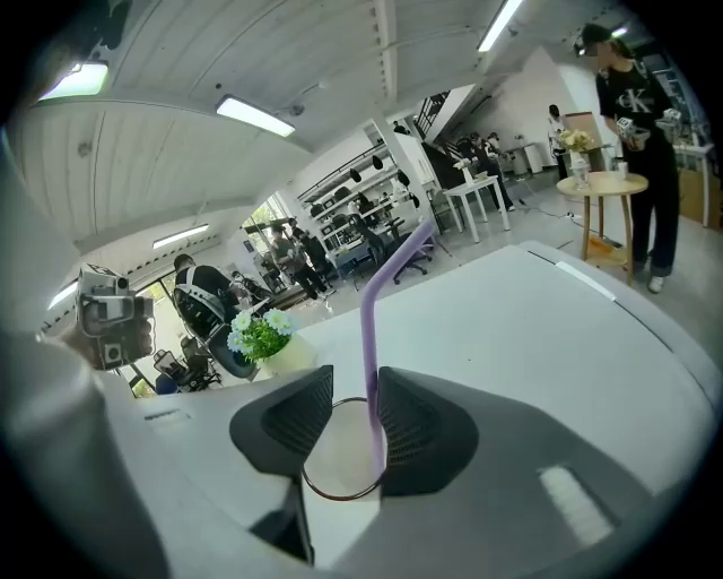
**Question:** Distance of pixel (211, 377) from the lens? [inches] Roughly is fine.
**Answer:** 97

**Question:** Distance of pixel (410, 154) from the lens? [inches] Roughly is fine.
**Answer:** 158

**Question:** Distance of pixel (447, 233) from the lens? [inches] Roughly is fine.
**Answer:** 112

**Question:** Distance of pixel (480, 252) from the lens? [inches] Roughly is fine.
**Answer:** 71

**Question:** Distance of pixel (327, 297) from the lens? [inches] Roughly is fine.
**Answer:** 129

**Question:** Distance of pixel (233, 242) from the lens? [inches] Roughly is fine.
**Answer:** 176

